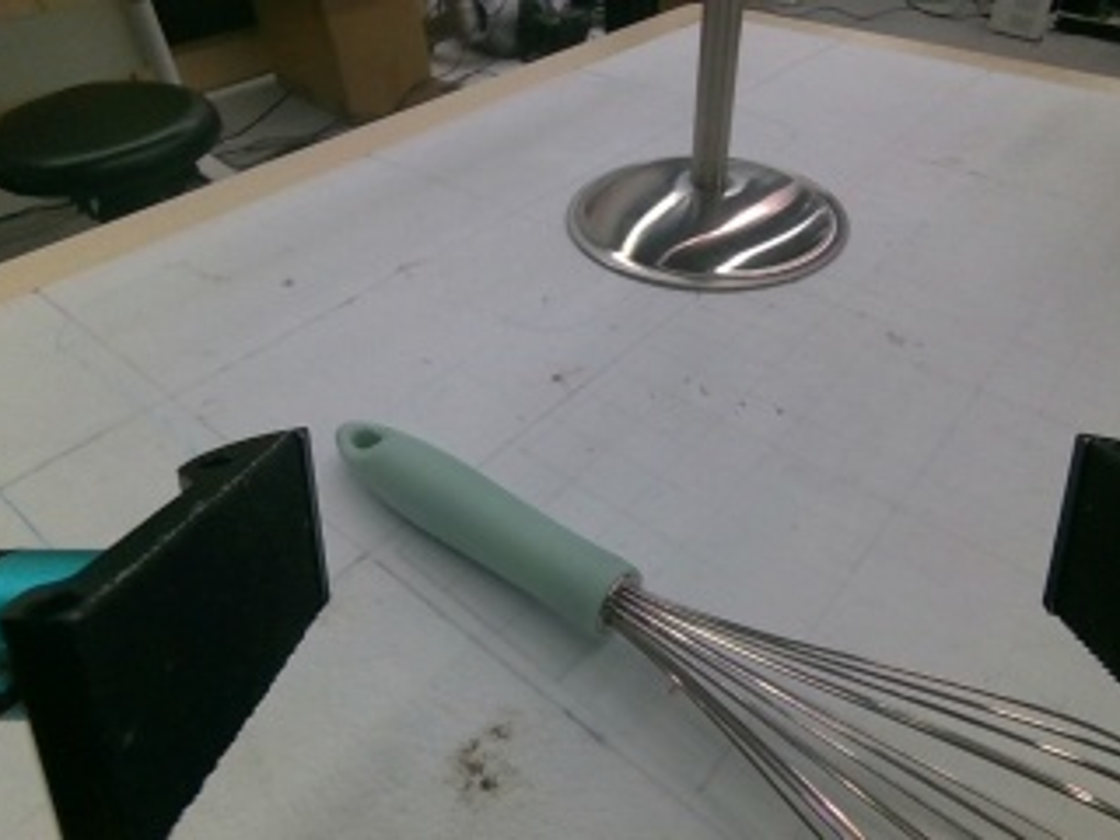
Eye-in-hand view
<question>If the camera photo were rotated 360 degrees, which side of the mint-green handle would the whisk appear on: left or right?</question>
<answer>Right</answer>
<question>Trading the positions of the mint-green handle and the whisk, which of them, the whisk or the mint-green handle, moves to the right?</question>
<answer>The mint-green handle</answer>
